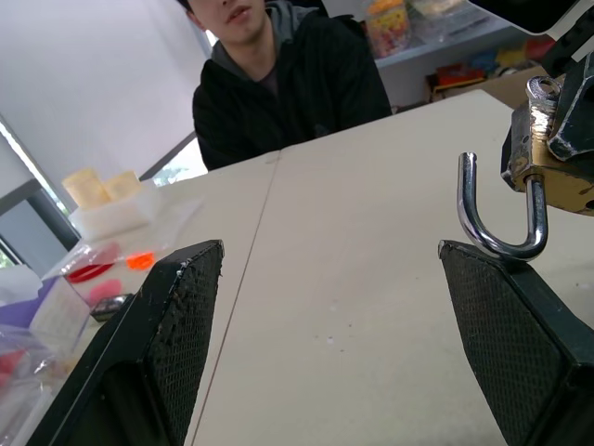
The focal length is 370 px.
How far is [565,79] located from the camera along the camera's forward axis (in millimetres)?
89

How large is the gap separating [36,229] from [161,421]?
3.295 ft

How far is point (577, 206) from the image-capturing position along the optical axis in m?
0.08

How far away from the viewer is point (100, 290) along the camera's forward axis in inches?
17.76

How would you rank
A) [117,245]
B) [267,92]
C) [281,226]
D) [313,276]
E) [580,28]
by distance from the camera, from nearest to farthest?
[580,28] < [313,276] < [281,226] < [117,245] < [267,92]

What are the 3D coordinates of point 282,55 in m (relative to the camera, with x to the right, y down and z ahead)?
(-0.033, -0.385, 0.820)

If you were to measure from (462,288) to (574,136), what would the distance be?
4.1 centimetres

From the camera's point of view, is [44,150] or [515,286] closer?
[515,286]

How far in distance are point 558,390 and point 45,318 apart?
405 mm

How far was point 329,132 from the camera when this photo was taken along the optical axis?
2.811 feet

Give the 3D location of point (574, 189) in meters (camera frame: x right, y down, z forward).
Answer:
(0.061, -0.008, 0.079)

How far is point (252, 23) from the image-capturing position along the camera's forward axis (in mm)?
756

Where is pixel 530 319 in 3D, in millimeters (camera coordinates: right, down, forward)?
(41, 16, 64)

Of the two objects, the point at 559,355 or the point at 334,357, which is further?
the point at 334,357

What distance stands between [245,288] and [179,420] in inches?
11.98

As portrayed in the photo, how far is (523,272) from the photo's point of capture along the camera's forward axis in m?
0.07

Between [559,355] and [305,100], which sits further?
[305,100]

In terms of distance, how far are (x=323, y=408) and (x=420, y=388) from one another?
63mm

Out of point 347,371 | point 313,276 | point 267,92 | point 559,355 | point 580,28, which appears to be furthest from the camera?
point 267,92

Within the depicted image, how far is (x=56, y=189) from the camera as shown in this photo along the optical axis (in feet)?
2.94

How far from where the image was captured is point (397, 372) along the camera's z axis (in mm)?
240

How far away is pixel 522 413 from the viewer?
66mm

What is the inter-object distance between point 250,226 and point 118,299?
0.596ft
